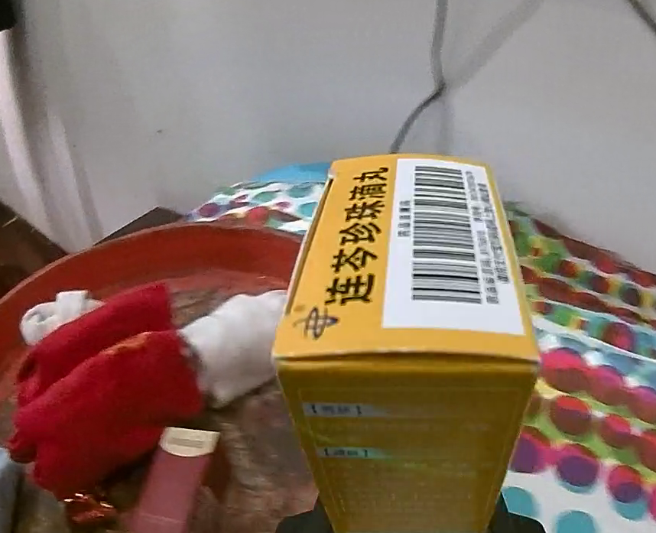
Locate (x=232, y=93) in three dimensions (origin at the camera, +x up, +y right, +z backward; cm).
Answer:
(22.5, -12.7, -57.5)

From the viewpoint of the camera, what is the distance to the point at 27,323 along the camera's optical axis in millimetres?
282

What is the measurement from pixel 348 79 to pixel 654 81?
0.939 feet

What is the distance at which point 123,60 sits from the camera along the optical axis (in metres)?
0.707

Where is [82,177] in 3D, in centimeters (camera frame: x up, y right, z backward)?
(24.4, -61.0, -104.9)

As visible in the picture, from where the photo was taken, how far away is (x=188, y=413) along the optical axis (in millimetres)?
220

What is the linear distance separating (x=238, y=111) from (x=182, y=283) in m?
0.306

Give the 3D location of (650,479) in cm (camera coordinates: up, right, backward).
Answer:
(-11.1, 17.5, -19.4)

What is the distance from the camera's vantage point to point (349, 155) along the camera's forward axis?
19.77 inches

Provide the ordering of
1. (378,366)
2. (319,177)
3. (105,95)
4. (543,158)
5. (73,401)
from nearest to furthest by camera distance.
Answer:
(378,366) → (73,401) → (543,158) → (319,177) → (105,95)

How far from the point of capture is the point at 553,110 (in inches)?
13.36

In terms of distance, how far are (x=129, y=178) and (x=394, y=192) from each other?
36.00 inches

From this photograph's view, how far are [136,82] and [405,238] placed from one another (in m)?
0.792

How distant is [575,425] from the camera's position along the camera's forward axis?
231mm

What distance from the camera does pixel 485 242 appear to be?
0.061 meters

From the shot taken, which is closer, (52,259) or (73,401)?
(73,401)

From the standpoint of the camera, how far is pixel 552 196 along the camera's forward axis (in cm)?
37.3

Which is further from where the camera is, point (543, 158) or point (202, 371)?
point (543, 158)

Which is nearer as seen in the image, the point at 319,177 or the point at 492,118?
the point at 492,118

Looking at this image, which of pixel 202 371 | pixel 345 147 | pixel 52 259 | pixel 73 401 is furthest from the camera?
pixel 52 259

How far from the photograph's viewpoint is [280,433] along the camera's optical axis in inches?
9.48

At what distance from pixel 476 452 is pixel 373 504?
2.1 cm

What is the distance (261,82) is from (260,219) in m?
0.234
